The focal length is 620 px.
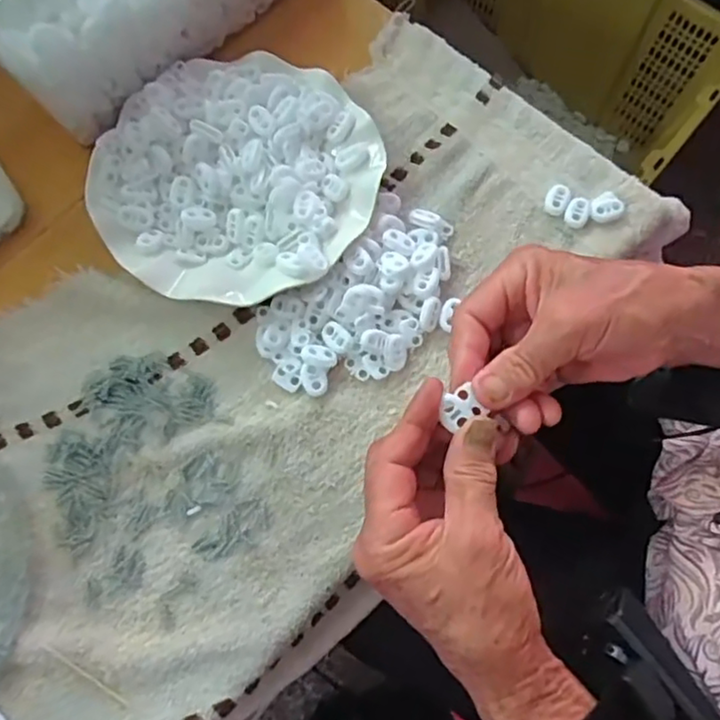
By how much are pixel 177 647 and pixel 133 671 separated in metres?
0.025

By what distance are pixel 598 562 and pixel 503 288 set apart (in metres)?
0.290

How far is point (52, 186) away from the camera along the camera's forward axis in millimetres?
427

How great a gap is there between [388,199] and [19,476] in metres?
0.285

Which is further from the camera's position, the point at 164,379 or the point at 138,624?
the point at 164,379

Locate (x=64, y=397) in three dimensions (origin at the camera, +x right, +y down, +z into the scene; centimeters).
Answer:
(-18.3, 2.3, 38.3)

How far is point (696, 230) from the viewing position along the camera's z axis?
3.084ft

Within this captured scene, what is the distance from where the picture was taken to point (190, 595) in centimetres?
34.9

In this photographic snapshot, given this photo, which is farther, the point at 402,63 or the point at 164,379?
the point at 402,63

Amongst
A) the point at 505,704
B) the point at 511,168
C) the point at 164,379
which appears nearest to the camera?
the point at 505,704

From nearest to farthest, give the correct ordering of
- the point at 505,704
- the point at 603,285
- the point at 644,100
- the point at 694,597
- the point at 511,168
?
the point at 505,704 → the point at 603,285 → the point at 694,597 → the point at 511,168 → the point at 644,100

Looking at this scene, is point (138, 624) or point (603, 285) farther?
point (138, 624)

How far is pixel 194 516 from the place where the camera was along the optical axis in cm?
36.1

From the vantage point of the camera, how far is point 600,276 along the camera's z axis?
0.979 feet

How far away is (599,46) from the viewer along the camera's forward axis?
0.914m

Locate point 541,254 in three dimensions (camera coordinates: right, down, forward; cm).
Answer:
(9.3, -5.4, 31.5)

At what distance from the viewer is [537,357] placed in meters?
0.295

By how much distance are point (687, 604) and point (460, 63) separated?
38.5cm

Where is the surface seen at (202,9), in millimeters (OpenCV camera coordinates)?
(-106, -236, 417)

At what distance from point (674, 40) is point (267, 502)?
83.9 centimetres

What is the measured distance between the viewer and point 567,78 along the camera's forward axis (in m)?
0.978

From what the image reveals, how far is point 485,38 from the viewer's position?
1.000 m

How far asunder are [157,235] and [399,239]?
0.154 metres
